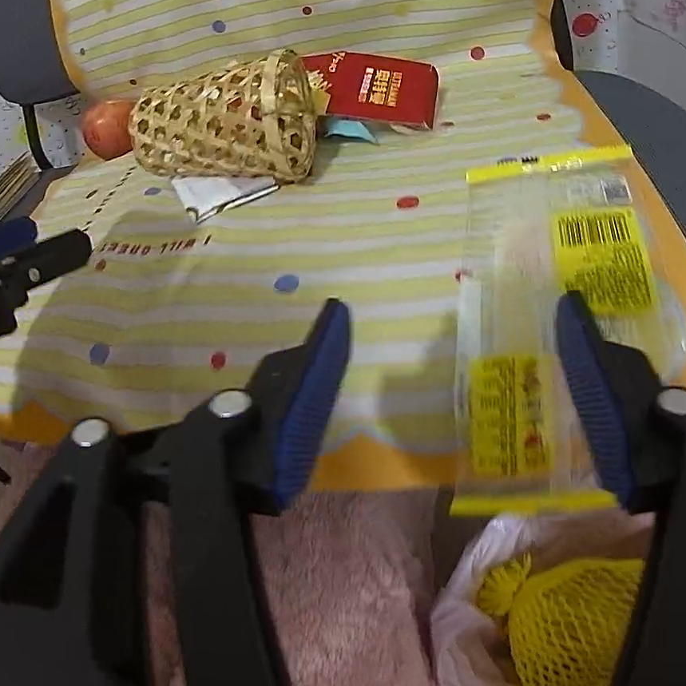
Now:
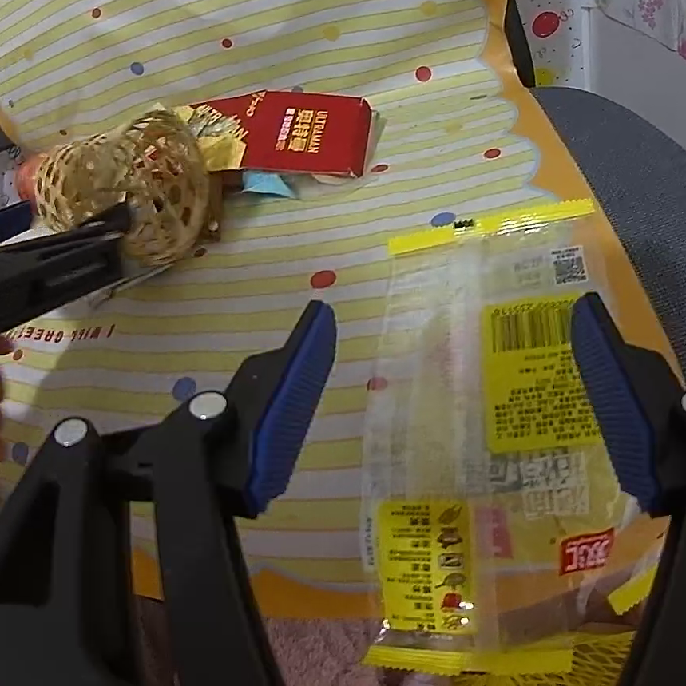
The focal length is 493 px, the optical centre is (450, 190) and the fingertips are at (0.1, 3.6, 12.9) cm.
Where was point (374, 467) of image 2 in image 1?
[465, 335]
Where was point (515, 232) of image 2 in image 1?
[571, 168]
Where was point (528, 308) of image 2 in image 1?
[586, 217]
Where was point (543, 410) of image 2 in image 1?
[602, 287]
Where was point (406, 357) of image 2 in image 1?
[487, 256]
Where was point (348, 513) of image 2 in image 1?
[443, 372]
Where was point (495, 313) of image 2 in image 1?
[561, 220]
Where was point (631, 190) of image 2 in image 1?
[659, 147]
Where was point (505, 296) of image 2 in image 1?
[568, 210]
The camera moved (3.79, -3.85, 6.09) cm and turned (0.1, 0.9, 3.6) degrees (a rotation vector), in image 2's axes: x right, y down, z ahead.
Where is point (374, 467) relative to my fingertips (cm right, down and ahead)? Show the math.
In image 1: (465, 335)
Lens distortion: too large to triangulate
Estimated depth ~ 16.9 cm
Right of the camera ~ -3.0 cm
Down from the camera ~ 10.8 cm
From the fingertips = (right, down, depth) - fingertips = (-3.0, 10.8, 16.9) - (0.1, 3.6, 12.9) = (-3.1, 7.2, 4.0) cm
Would the fingertips close on that exact spot? no
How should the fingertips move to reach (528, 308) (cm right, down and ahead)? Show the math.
In image 1: (586, 217)
Lens distortion: small
With the camera's turn undone = (586, 217) rotated by (-0.1, -0.9, -3.6) degrees = (579, 209)
Disparity in y = 209 - 308 = -99 px
Pixels from centre = 209 - 190 = 19 px
Depth = (focal length * move down - pixels from centre * move ahead) / disparity = (493 * (-3.85) - 19 * 6.09) / (-99) = (-1898.05 - 115.71) / (-99) = -2013.76 / (-99) = 20.3 cm
Right of the camera = (x - centre x) * depth / focal length = (528 - 450) * 20.3 / 493 = 3.2 cm
Down from the camera = (y - centre y) * depth / focal length = (308 - 190) * 20.3 / 493 = 4.9 cm
From the fingertips = (right, down, depth) - fingertips = (3.2, 4.9, 20.3) - (0.1, 3.6, 12.9) = (3.1, 1.3, 7.4) cm
Would the fingertips close on that exact spot? no
